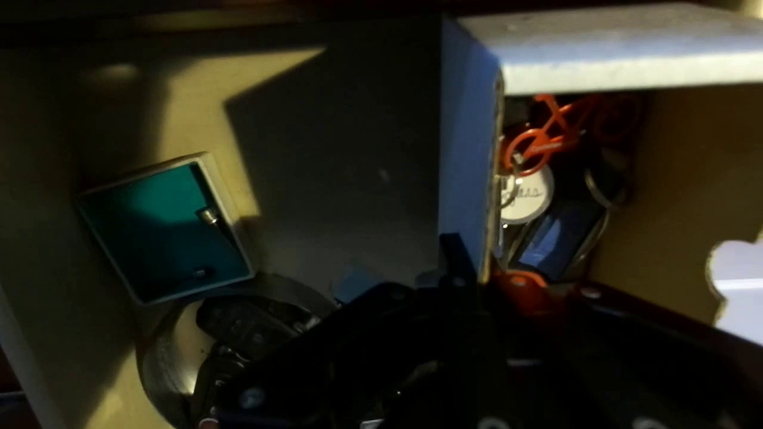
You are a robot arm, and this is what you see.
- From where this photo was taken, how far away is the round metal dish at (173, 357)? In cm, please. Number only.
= 27.2
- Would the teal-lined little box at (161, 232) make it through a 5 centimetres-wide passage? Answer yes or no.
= no
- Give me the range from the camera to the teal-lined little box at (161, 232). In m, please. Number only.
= 0.240
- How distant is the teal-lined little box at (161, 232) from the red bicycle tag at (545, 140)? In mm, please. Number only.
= 203
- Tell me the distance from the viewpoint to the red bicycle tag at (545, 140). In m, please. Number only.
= 0.198
